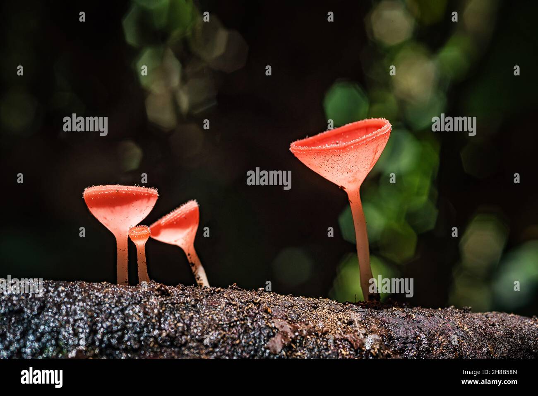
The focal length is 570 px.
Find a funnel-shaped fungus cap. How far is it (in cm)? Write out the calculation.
Location: (344, 150)
Edges: (301, 161), (387, 139)
Span in pixels = √((387 - 301)² + (161 - 139)²) = 89 px
True span ≈ 2.1 cm
Depth = focal length × true span / span in pixels = 570 × 2.1 / 89 = 13.4 cm
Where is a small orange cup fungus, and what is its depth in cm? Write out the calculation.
Location: (182, 235)
Edges: (172, 211), (202, 286)
Span in pixels = √((202 - 172)² + (286 - 211)²) = 81 px
True span ≈ 2.0 cm
Depth = focal length × true span / span in pixels = 570 × 2.0 / 81 = 14.1 cm
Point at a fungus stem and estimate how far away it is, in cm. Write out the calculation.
Location: (362, 243)
Edges: (354, 189), (369, 299)
Span in pixels = √((369 - 354)² + (299 - 189)²) = 111 px
True span ≈ 2.8 cm
Depth = focal length × true span / span in pixels = 570 × 2.8 / 111 = 14.4 cm
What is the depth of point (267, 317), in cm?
11.2
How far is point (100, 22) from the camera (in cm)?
19.4
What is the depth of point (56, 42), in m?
0.193
